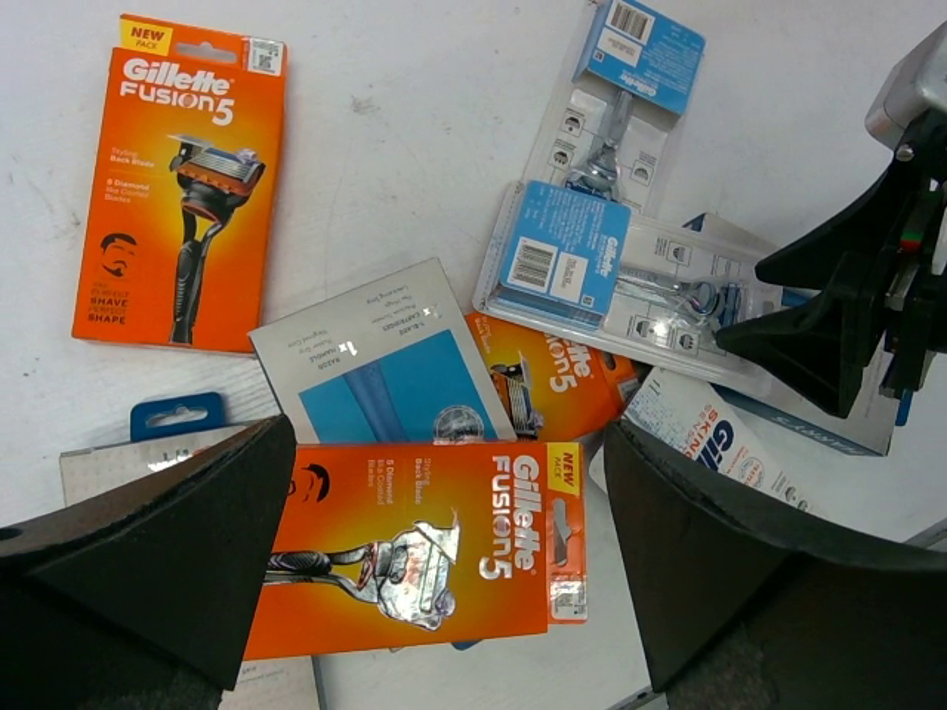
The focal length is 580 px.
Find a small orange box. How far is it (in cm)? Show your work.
Location: (193, 119)
Edges: (95, 175), (272, 199)
Size in the image = √((272 − 95)² + (199 − 175)²) = 179 px
Real size ≈ 9.9 cm
Distance from the camera = focal length × real size / size in the image = 580 × 9.9 / 179 = 32.1 cm
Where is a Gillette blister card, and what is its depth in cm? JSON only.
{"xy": [379, 363], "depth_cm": 31.7}
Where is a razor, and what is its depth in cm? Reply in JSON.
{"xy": [218, 178], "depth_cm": 34.5}
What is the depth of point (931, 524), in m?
0.452
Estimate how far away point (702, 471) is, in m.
0.105
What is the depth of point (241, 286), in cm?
34.1
